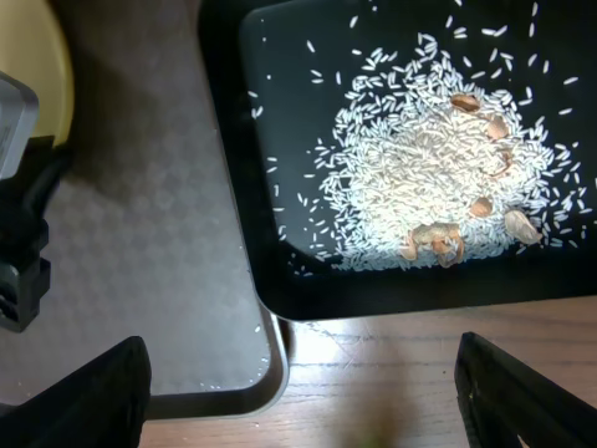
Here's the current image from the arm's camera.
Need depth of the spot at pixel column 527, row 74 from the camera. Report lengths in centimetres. 21.8
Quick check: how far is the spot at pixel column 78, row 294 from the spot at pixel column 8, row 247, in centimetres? 13.4
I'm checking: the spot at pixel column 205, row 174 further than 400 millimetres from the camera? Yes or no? No
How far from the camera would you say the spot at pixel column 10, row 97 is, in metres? 0.152
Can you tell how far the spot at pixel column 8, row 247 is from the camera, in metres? 0.182
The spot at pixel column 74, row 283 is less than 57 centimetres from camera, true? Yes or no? Yes
